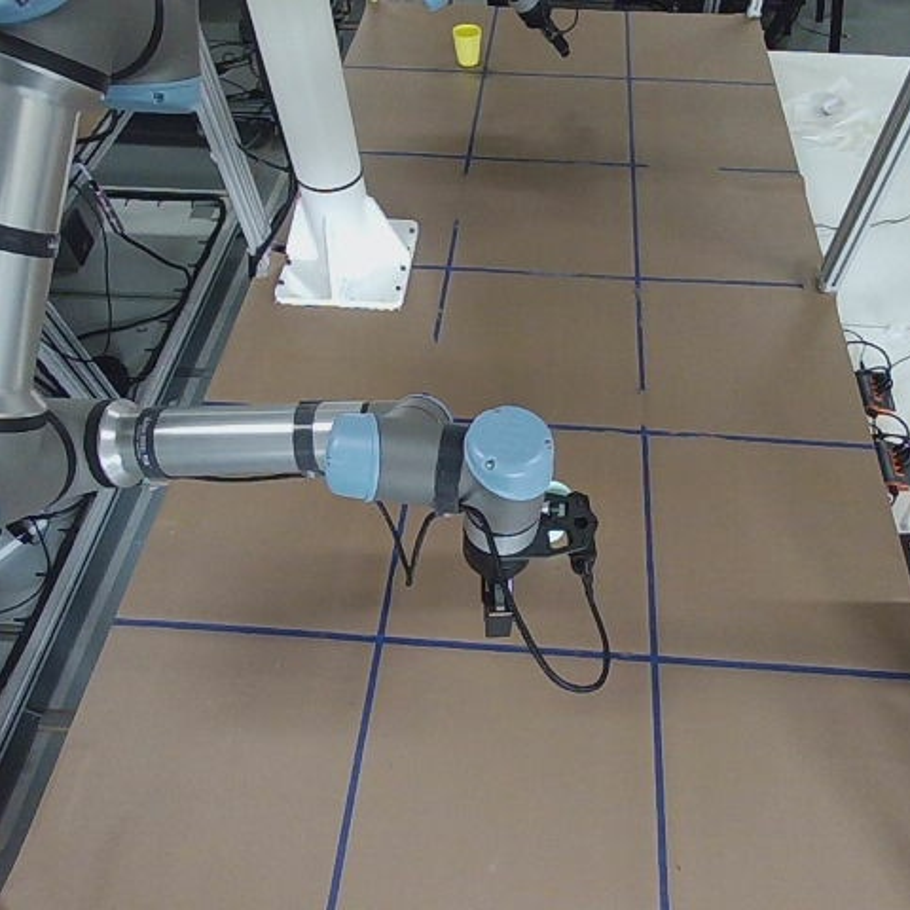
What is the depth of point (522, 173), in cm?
168.1
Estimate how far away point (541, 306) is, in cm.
141.4
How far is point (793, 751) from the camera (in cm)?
93.4
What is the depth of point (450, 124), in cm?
179.0
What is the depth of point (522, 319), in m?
1.40
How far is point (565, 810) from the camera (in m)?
0.89
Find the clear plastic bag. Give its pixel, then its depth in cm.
(833, 118), 194.9 cm
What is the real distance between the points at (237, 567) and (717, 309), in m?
1.01
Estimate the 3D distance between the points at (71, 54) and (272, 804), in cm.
84.3
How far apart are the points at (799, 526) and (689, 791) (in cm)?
45.2
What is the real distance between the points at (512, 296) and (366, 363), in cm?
33.0
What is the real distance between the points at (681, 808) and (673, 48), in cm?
200.8
